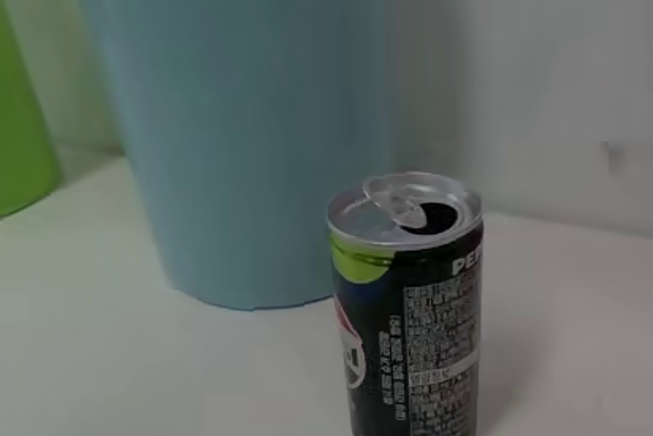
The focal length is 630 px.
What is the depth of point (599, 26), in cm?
33.1
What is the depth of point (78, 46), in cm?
50.6
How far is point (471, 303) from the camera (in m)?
0.207
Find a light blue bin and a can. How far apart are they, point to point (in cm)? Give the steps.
Light blue bin: pixel (238, 42), depth ≈ 26.2 cm
Can: pixel (408, 341), depth ≈ 20.3 cm
Gap in the image plane ≈ 14.0 cm
Depth gap = 26.2 - 20.3 = 5.9 cm
Total distance = sqrt(gap in the image plane^2 + depth gap^2) = sqrt(14.0^2 + 5.9^2) = 15.2 cm
